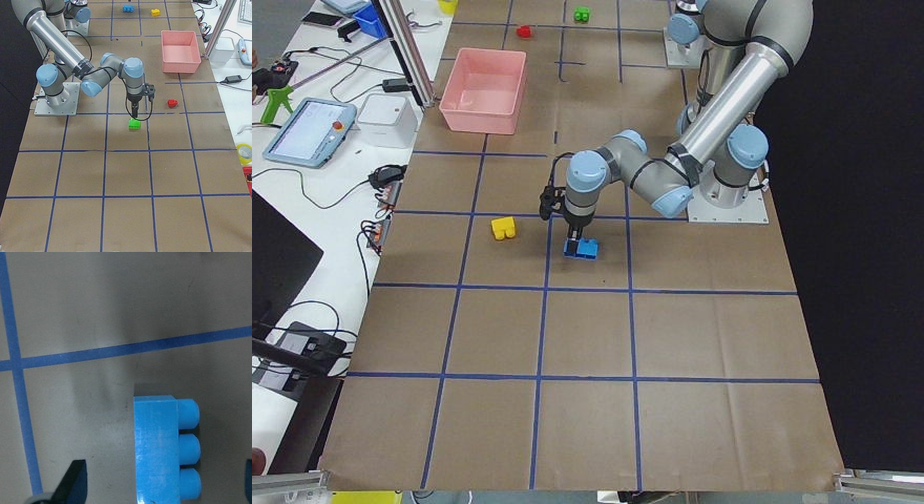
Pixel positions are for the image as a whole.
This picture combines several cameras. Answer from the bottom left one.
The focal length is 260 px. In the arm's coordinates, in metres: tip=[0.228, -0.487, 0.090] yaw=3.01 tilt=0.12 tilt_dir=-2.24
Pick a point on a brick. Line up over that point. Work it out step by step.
Brick: at (163, 450)
Going straight down, the gripper lands at: (159, 438)
Error right in the image: about 0.003 m
Error up in the image: about -0.010 m
Image right, in the arm's axes = (cos(yaw), sin(yaw)) = (cos(3.01), sin(3.01)) = (-0.991, 0.131)
Image up, in the arm's axes = (-sin(yaw), cos(yaw)) = (-0.131, -0.991)
Move = error right * image right + error up * image up = 0.003 * (-0.991, 0.131) + (-0.010) * (-0.131, -0.991) = (-0.002, 0.010) m
Goal = tip + move = (0.228, -0.487) + (-0.002, 0.010) = (0.226, -0.477) m
Length of the move = sqrt((-0.002)^2 + 0.010^2) = 0.010 m
Lined up already (within 0.02 m)? 0.010 < 0.02, so yes
